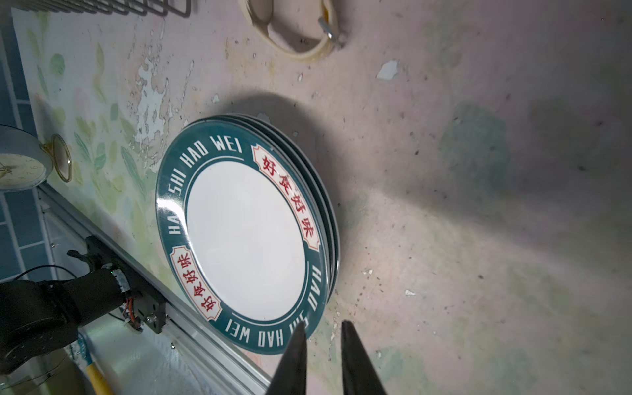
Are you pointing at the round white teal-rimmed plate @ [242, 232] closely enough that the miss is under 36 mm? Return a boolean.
false
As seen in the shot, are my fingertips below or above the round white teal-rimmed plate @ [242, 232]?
In the shot, the fingertips are below the round white teal-rimmed plate @ [242, 232].
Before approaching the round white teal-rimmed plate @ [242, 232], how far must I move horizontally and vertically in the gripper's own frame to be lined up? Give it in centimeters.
It's 7.0 cm left and 2.3 cm down.
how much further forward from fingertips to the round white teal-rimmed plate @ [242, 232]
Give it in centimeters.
Around 10.5 cm forward.
